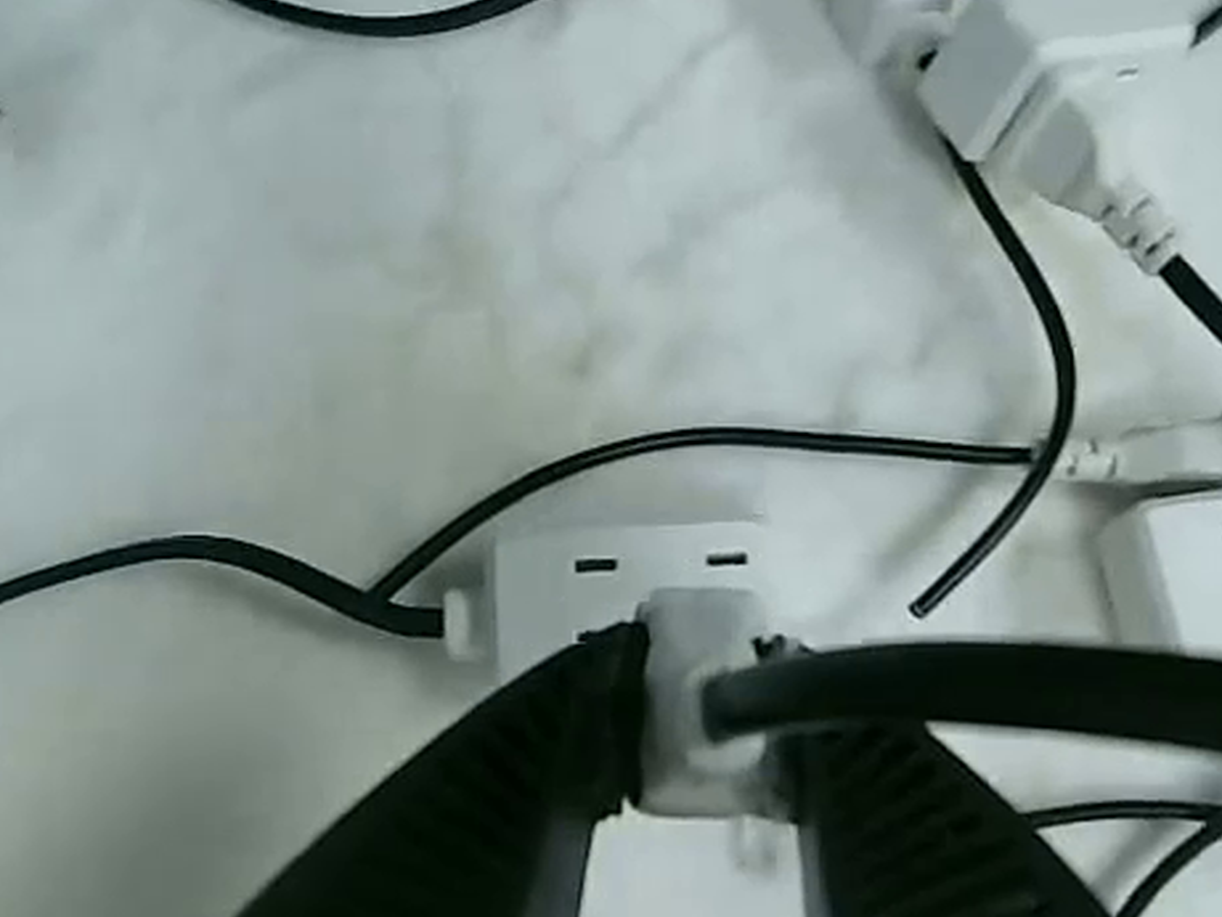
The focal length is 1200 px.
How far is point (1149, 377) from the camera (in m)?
0.242
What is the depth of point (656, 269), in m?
0.243
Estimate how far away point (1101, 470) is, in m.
0.224
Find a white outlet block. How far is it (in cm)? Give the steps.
Pixel: (560, 584)
Opposite edges: (495, 610), (765, 572)
Size in pixels = sqrt((765 - 495)^2 + (610 - 572)^2) = 273 px
Actual size: about 4.9 cm
Depth = focal length * actual size / size in pixels = 1200 * 4.9 / 273 = 21.5 cm
